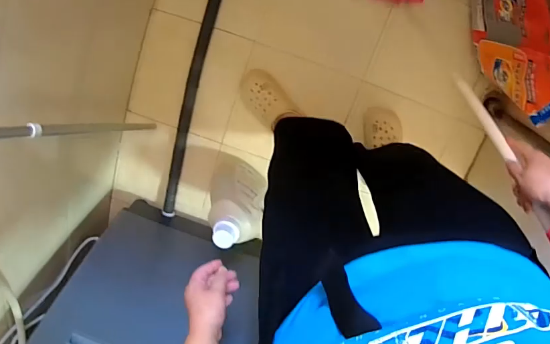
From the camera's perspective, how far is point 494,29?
2.767ft

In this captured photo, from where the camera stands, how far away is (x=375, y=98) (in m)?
1.05

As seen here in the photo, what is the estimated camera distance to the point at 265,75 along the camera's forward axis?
1046mm

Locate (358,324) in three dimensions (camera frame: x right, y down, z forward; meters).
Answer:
(0.062, 0.118, 0.297)

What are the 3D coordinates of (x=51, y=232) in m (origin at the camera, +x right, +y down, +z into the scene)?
(-0.527, 0.147, 0.860)

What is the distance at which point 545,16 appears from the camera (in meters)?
0.62

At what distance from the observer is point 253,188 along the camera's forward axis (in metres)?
1.04

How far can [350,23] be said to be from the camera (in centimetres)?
98.9

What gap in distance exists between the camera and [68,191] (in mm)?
948

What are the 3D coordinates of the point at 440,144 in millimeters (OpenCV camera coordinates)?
(452, -74, 1068)

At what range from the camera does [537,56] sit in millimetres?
688

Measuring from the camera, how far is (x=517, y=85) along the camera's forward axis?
78.4cm
